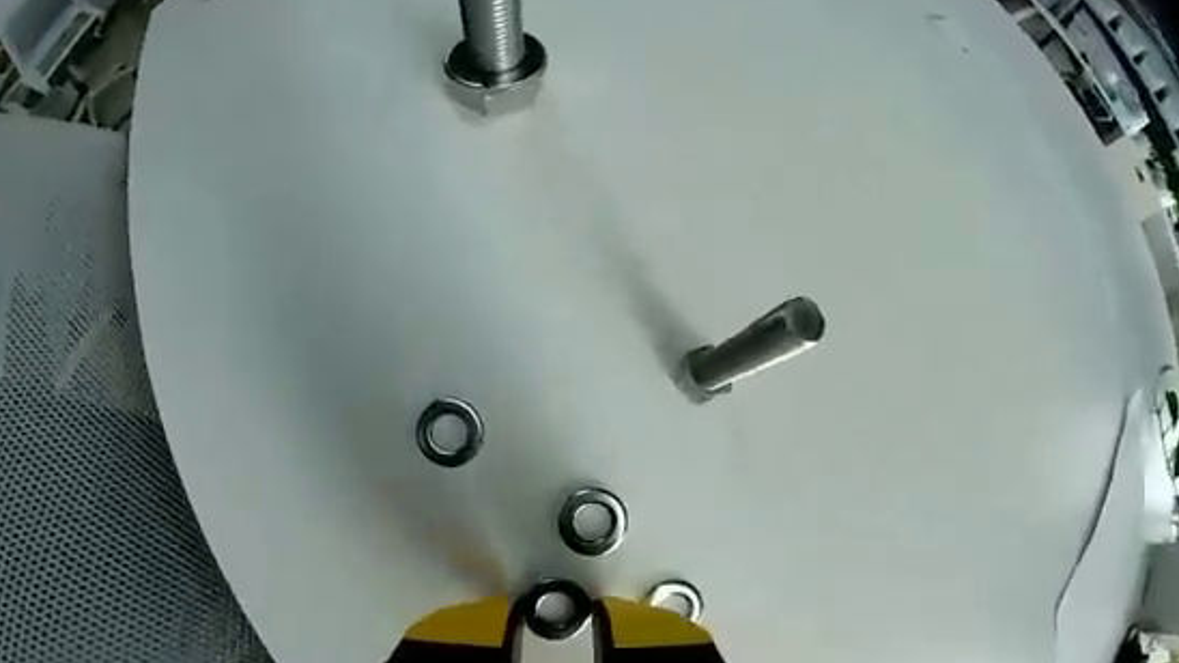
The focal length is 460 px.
the loose washer @ (448, 431) physical width: 2.0 cm
further back: the white table @ (896, 214) or the upright threaded stud @ (493, 16): the white table
the loose washer @ (448, 431) z-depth: 12.9 cm
